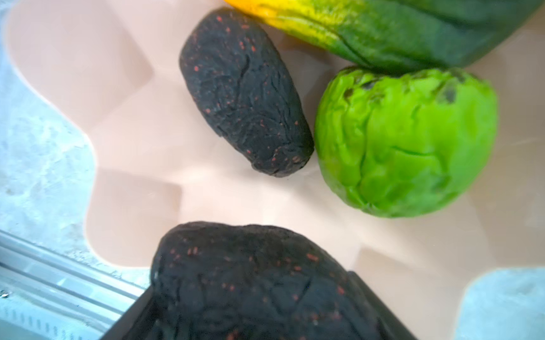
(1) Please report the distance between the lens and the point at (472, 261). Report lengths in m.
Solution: 0.117
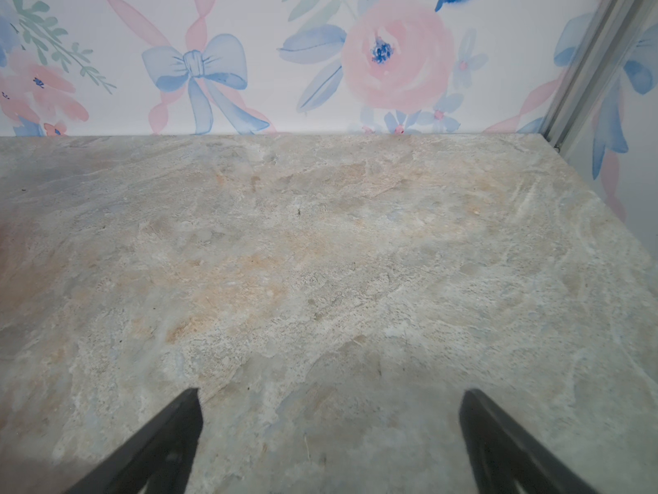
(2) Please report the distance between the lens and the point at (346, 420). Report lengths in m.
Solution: 0.162
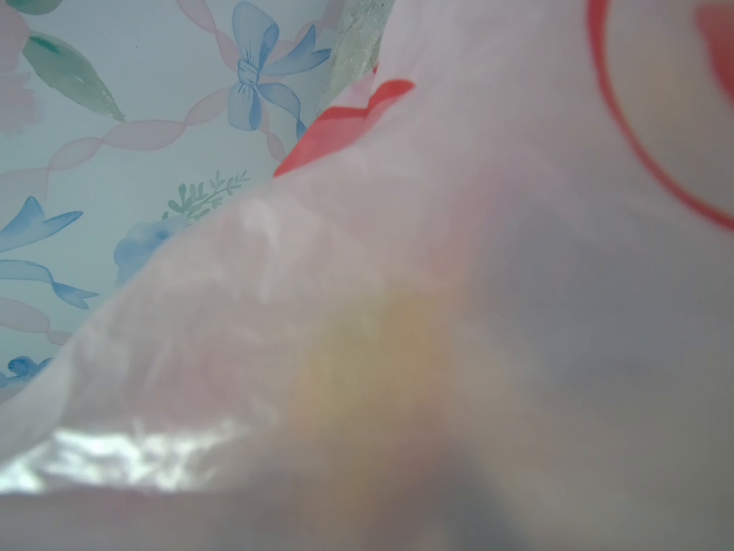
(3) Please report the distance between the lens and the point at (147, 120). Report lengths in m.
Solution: 0.390
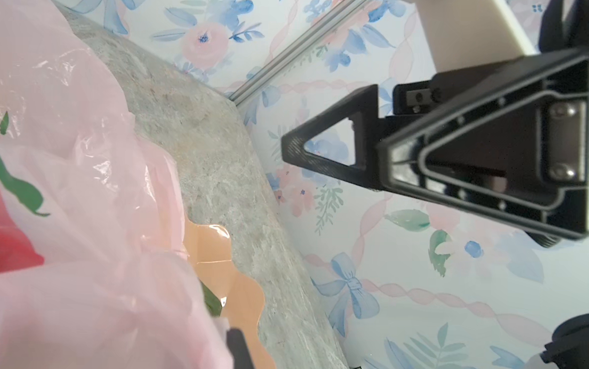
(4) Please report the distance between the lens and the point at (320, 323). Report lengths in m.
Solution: 0.778
